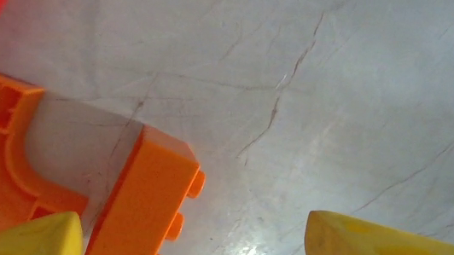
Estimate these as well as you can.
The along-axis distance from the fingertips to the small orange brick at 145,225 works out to 8 millimetres.
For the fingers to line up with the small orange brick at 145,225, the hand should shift 15 millimetres to the left.
